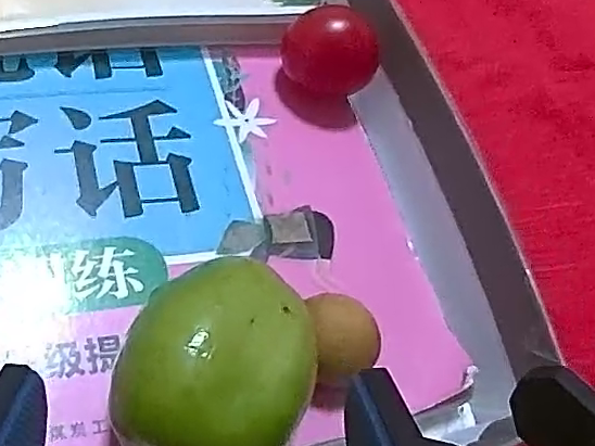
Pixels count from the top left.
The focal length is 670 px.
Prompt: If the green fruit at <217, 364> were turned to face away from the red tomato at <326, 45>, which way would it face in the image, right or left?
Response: left

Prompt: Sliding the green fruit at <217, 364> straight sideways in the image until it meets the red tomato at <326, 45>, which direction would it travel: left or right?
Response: right

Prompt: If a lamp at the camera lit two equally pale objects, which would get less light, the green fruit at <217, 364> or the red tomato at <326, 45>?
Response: the red tomato

